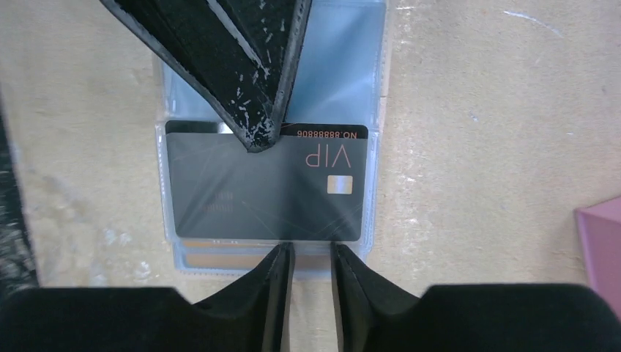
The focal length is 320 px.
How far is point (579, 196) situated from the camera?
185 mm

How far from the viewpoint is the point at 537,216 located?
0.607 feet

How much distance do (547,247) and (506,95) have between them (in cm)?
9.5

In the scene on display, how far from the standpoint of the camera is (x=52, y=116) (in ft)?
0.512

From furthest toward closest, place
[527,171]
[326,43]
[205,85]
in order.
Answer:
[527,171] → [326,43] → [205,85]

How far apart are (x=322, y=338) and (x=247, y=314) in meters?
0.142

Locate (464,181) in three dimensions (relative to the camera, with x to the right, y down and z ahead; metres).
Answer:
(0.084, 0.001, 0.178)

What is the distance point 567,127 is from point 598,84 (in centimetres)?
2.9

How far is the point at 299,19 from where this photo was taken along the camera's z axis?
0.099m

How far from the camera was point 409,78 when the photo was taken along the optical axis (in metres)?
0.167

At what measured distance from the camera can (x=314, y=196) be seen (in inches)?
5.60

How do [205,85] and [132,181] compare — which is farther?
[132,181]

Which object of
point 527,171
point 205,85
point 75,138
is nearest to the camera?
point 205,85

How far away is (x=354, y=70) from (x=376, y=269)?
0.360ft

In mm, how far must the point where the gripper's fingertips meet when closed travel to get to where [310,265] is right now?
13

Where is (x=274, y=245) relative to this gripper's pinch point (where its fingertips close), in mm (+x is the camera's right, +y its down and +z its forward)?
(-17, -5, 2)

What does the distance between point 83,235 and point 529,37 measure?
0.260m

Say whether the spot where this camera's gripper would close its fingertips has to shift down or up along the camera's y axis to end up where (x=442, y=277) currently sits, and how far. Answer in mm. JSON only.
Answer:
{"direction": "down", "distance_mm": 21}

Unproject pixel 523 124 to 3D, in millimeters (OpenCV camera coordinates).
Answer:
(116, -31, 176)

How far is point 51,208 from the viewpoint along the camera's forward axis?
0.534 feet

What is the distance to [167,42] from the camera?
3.89 inches

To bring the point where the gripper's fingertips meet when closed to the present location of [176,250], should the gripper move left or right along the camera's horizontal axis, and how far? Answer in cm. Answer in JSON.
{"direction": "left", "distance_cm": 7.3}

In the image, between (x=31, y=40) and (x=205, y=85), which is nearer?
(x=205, y=85)

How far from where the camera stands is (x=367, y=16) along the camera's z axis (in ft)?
0.454

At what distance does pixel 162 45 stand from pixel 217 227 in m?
0.079

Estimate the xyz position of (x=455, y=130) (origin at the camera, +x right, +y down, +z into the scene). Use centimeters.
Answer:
(7.6, -2.7, 17.3)
